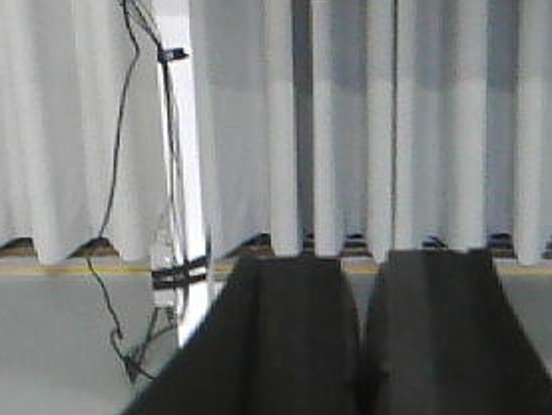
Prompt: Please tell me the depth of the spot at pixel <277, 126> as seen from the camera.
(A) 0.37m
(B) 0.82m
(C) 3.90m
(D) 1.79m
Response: (D) 1.79m

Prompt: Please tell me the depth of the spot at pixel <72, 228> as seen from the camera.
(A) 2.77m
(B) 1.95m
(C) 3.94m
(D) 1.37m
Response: (B) 1.95m

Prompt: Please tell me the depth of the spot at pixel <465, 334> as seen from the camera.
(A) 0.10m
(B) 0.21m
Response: (A) 0.10m

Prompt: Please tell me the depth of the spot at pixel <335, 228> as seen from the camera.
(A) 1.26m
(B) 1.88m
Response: (B) 1.88m

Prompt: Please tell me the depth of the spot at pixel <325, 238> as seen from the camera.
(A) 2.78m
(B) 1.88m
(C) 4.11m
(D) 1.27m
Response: (B) 1.88m

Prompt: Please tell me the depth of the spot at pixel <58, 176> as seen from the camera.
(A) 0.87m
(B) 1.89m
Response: (B) 1.89m

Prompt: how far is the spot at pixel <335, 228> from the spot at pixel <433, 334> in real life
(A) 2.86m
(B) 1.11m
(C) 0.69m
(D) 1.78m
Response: (D) 1.78m

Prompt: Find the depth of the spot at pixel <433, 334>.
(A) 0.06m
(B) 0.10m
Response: (B) 0.10m

